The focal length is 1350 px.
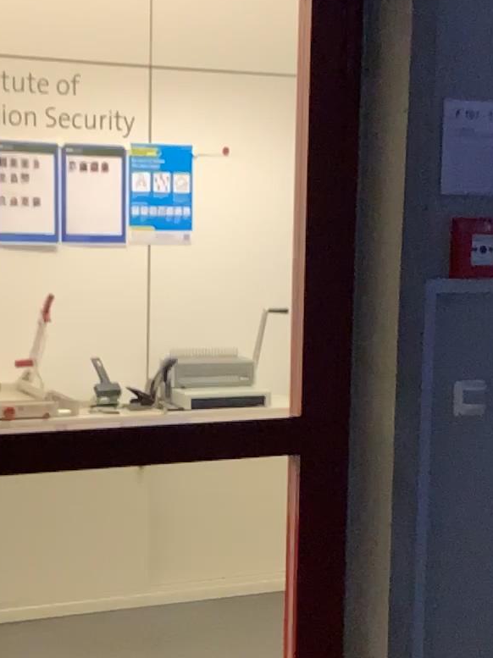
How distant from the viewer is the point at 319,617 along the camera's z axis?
3.12 meters

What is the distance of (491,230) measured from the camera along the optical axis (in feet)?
10.3

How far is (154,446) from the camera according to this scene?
3.00m

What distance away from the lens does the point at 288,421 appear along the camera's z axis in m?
3.10

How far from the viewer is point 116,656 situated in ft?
15.3

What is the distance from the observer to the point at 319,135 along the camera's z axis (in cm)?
301

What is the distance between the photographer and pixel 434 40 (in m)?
3.01

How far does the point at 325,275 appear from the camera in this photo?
3035 millimetres
